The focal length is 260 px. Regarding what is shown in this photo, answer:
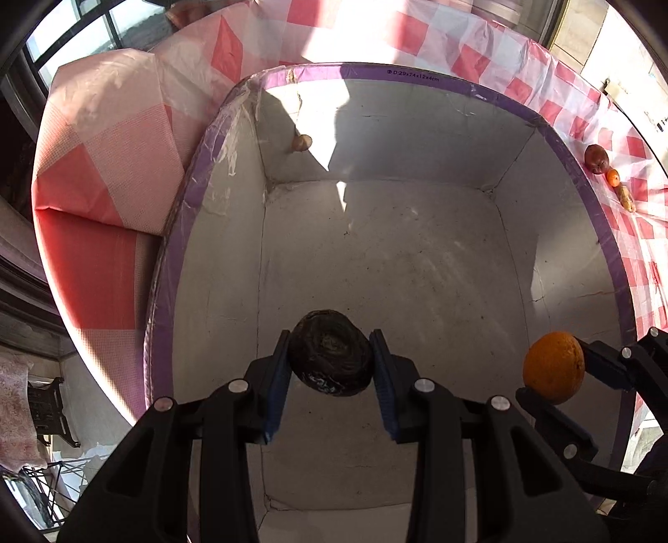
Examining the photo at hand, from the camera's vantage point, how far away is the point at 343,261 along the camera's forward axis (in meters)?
0.209

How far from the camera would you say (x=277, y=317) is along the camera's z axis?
0.634 ft

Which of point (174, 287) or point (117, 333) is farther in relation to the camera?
point (174, 287)

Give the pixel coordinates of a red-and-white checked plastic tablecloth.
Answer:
(105, 176)

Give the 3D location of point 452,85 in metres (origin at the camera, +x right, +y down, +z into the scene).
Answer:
(0.090, -0.142, 0.137)

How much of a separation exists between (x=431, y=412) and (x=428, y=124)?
204 mm

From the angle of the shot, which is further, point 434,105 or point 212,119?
point 434,105

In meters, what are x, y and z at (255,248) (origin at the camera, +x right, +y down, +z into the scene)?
(-0.060, -0.021, 0.191)

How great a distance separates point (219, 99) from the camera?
11.8 cm

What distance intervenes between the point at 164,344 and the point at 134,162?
67 millimetres

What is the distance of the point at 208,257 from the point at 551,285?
25.7cm

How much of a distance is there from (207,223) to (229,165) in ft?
0.135

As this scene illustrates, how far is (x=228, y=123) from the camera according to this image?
118mm

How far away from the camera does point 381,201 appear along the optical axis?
0.229 metres

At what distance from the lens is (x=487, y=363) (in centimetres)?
17.9

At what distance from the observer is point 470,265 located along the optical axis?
0.688ft

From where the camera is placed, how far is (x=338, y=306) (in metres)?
0.197

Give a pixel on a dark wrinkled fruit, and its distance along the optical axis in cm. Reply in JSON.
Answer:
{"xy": [331, 358], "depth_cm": 10.1}

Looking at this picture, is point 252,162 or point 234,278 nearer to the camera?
point 234,278

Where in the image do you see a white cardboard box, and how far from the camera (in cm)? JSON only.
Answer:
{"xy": [418, 259], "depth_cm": 21.1}
